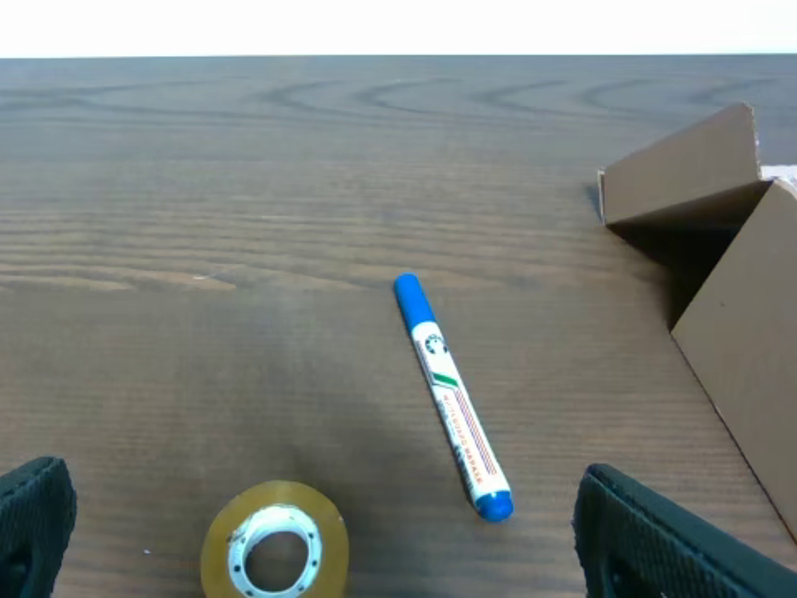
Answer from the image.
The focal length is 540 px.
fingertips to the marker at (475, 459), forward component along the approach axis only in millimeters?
109mm

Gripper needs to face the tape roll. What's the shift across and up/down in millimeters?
17mm left, then 97mm down

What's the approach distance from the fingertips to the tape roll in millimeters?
87mm

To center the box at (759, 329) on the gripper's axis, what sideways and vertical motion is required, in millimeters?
195mm right, then 43mm down

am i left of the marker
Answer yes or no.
Yes

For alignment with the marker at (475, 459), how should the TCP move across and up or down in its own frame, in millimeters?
68mm right, then 92mm down

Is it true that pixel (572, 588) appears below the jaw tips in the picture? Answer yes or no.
Yes

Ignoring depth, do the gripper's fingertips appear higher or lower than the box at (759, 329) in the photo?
Lower

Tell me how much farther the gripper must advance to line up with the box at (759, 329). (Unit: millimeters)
136mm

